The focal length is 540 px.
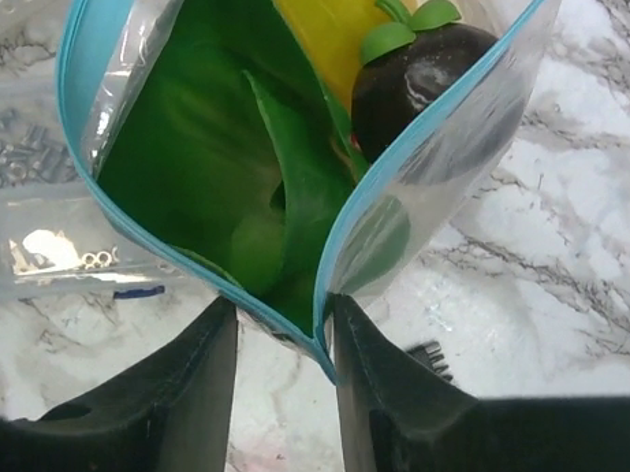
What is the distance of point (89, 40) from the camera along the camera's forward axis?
13.4 cm

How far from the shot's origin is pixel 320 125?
17.6 cm

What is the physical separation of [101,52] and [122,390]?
94mm

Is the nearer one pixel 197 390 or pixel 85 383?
pixel 197 390

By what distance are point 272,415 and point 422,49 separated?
265 millimetres

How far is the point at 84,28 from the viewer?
5.23 inches

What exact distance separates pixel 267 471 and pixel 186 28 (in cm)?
30.2

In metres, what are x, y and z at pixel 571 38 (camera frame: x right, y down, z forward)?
(0.178, -0.137, 0.372)

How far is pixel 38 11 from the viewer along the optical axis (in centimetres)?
36.5

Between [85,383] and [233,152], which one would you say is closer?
[233,152]

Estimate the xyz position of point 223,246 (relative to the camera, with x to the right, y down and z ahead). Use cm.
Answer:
(-3.1, 0.4, 17.9)

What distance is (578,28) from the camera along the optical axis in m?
0.37

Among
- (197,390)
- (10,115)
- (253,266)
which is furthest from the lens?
(10,115)

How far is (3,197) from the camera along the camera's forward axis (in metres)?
0.35

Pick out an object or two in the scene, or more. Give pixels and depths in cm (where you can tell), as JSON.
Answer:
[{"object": "folded strip", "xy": [319, 311]}, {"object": "green cap", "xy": [387, 40], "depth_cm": 19.0}]

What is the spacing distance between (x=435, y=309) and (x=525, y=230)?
82 millimetres

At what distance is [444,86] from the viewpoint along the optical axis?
0.595ft

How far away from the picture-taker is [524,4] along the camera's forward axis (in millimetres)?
371
